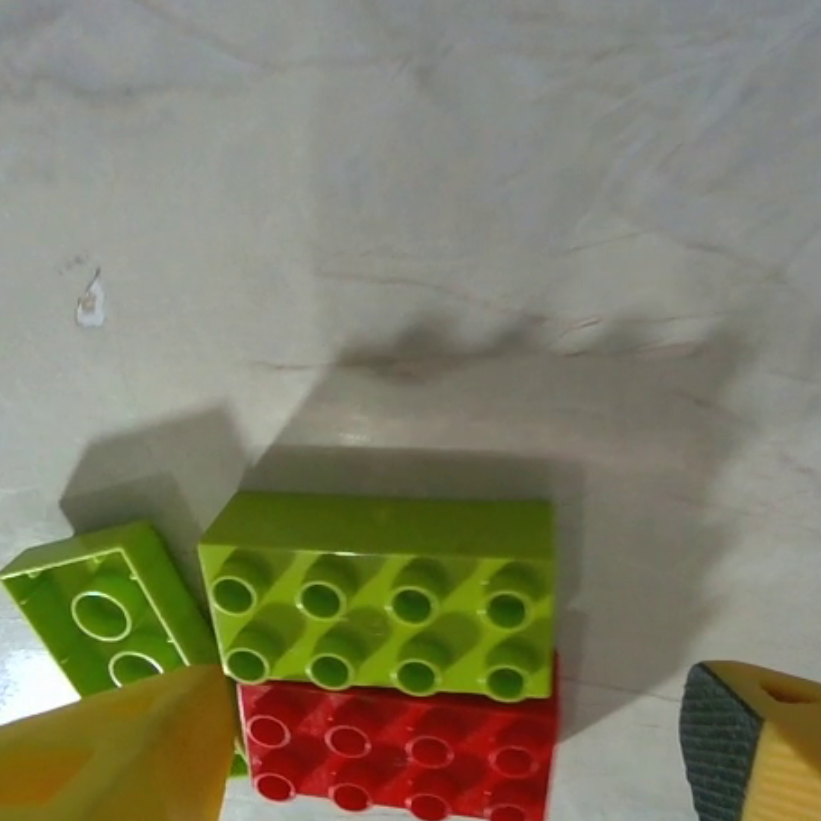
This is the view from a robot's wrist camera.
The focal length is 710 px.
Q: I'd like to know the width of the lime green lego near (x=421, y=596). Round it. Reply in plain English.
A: 0.04 m or so.
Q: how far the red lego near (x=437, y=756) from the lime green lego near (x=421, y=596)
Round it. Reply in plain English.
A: approx 0.04 m
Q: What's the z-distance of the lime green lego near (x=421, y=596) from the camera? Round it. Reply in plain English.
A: Looks like 0.13 m.
